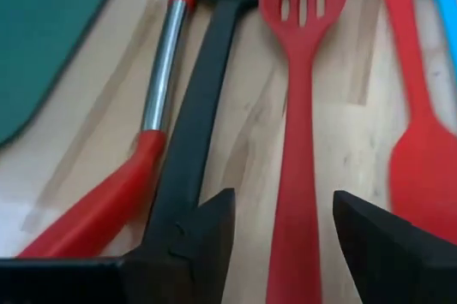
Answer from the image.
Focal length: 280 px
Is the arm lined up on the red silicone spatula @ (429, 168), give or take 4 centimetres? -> No
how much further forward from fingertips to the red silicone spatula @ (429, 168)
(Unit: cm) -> 2.6
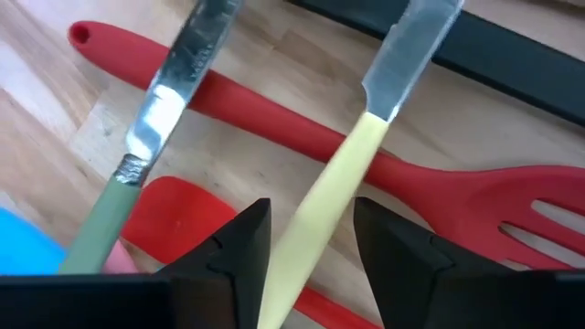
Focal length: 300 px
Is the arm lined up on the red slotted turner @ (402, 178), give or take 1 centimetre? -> No
